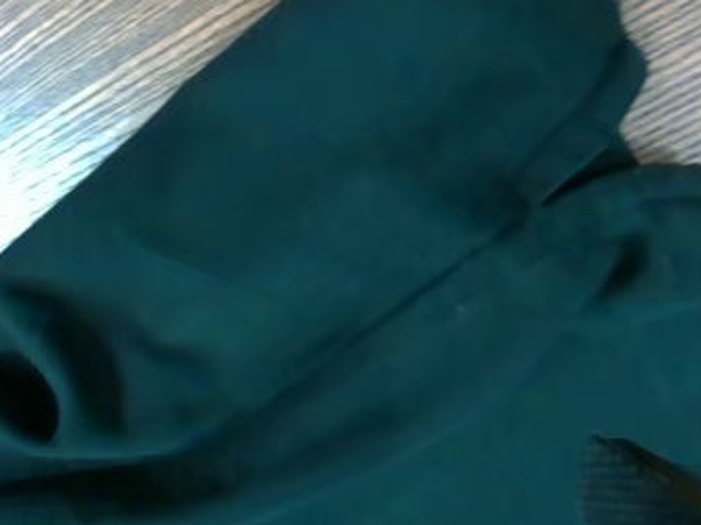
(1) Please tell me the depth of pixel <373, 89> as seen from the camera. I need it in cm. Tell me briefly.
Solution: The camera is separated from pixel <373, 89> by 16.6 cm.
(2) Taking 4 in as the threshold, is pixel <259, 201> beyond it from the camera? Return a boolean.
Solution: True
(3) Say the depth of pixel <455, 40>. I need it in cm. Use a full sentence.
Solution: Relative to the camera, pixel <455, 40> sits at a depth of 15.8 cm.
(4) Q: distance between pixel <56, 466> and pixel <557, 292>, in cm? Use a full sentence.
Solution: Measured in 3D, the distance from pixel <56, 466> to pixel <557, 292> is 15.9 cm.
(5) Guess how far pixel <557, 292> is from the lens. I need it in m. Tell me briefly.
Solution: Looking through the camera, pixel <557, 292> is about 0.170 m away.
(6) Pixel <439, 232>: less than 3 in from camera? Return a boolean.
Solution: False
